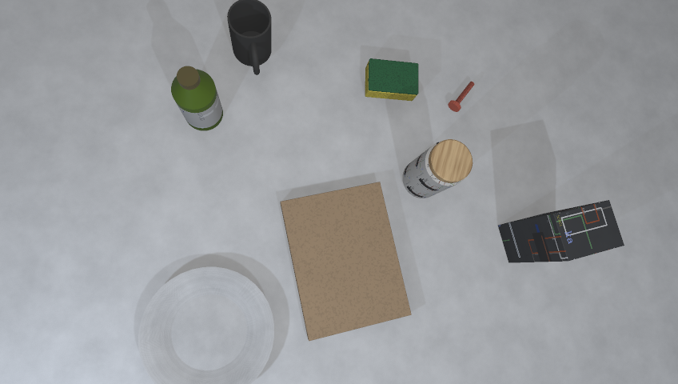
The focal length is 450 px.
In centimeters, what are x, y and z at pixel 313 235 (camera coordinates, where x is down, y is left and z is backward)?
(7.2, 4.2, -73.7)

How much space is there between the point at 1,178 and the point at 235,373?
47.8cm

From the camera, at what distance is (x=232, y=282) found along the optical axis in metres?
0.71

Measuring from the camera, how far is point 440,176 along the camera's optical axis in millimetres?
654

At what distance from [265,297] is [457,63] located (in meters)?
0.56

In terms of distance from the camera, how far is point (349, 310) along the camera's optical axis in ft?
2.38

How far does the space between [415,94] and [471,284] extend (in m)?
0.35

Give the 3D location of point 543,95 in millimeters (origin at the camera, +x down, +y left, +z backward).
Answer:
(-188, -399, -870)

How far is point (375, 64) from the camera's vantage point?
2.591 ft

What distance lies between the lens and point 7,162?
2.322ft

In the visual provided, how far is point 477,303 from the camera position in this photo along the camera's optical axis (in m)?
0.78

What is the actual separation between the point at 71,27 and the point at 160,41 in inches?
5.75

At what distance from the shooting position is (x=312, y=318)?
714 mm

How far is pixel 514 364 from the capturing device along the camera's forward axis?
77.1 cm

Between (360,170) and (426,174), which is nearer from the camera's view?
(426,174)

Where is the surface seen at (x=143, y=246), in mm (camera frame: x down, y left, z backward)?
(87, 314, -716)

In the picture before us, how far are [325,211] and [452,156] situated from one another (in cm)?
22.5

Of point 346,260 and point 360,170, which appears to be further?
point 360,170

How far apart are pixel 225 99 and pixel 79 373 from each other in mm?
486

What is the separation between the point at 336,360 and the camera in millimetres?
729
